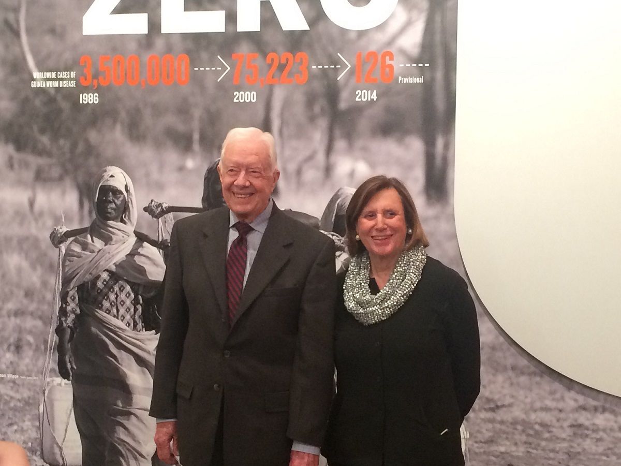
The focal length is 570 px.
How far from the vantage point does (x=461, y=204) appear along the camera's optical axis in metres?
2.21

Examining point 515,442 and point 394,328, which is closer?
point 394,328

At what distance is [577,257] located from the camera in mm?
2172

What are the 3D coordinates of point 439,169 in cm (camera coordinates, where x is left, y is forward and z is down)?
(-50, 221, -25)

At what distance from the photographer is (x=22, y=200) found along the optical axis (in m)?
2.46

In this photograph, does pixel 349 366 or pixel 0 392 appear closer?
pixel 349 366

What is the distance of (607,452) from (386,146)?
1487mm

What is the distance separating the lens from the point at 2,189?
2471 millimetres

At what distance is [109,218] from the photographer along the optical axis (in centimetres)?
241

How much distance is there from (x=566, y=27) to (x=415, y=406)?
1531 mm

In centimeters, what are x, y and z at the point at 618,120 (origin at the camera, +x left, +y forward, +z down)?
(-116, 213, -42)

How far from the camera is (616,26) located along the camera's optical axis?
2.13 m

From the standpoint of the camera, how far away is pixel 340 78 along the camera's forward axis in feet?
7.38

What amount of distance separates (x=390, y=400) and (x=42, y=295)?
1.65 metres

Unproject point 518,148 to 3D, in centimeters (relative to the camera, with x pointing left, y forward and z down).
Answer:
(-80, 218, -32)

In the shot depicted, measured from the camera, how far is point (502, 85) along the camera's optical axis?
2.18m

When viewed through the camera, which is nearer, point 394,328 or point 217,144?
point 394,328

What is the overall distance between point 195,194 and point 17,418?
4.32 feet

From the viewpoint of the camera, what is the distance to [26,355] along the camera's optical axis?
8.24 feet

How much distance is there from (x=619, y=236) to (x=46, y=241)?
2344 millimetres

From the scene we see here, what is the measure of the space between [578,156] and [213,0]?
1.57 meters
